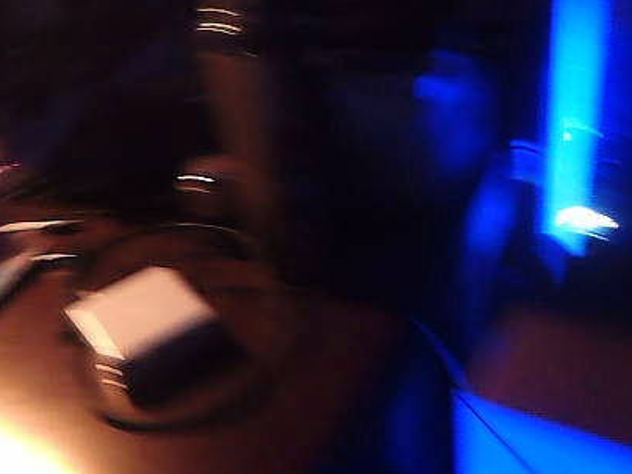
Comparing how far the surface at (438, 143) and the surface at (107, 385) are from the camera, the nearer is the surface at (107, 385).
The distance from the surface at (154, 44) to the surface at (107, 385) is 0.704 metres.
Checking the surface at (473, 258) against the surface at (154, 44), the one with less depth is the surface at (473, 258).
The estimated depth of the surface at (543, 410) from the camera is 0.383 metres.
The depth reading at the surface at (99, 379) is 0.481 metres.
